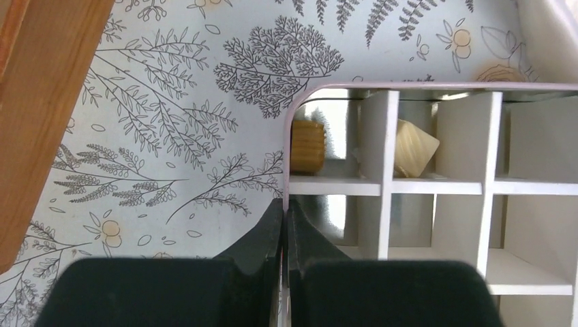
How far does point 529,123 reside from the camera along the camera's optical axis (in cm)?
16.1

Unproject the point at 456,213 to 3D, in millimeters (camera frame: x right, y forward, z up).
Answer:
(87, 152, -24)

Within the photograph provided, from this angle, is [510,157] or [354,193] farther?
[510,157]

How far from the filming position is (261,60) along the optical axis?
0.568ft

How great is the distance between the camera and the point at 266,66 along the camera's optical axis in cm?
17.4

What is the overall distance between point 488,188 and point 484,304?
0.118 m

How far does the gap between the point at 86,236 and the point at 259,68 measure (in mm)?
148

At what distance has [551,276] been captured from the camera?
14.5cm

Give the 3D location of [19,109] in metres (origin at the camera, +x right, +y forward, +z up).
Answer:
(-0.128, 0.136, 0.027)

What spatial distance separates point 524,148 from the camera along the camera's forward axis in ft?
0.537

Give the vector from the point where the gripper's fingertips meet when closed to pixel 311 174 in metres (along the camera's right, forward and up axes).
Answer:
(0.014, 0.012, 0.014)

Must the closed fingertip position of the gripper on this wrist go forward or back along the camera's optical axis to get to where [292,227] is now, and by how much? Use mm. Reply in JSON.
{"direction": "back", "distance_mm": 47}

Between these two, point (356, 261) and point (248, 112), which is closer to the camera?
point (356, 261)

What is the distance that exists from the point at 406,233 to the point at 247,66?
0.140 m

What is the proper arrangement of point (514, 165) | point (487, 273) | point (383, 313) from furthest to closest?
point (514, 165), point (487, 273), point (383, 313)

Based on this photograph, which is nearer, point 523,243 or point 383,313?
point 383,313

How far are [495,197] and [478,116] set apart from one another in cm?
7.5

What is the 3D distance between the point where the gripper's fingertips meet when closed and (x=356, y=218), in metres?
0.052

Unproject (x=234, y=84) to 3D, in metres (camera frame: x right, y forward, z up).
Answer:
(-0.033, 0.174, 0.049)

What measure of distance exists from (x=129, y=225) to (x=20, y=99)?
0.085 meters

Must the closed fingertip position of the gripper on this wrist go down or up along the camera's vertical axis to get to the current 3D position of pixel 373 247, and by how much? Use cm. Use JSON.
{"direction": "down", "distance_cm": 2.0}

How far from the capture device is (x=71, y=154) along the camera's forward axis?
0.567 ft

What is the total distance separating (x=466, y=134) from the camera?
14.2 cm

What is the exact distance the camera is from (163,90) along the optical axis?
172 mm

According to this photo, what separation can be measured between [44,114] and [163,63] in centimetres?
6.6

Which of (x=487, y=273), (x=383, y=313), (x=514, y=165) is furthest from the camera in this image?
(x=514, y=165)

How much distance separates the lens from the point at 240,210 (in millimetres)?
181
